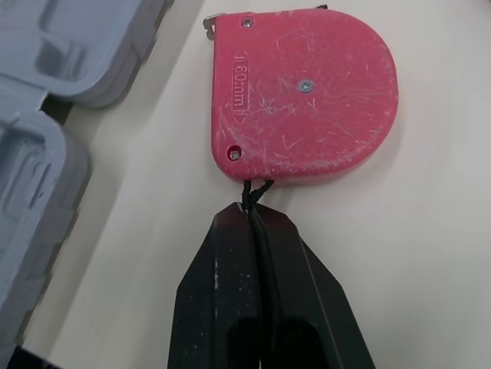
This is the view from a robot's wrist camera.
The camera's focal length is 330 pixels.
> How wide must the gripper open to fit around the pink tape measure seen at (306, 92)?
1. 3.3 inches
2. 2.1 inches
2
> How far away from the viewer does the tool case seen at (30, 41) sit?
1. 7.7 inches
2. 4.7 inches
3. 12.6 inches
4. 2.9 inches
2
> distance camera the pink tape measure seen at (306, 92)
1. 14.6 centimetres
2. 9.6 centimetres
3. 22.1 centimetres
2
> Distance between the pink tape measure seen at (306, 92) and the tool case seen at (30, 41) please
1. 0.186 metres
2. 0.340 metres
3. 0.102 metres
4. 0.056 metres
3
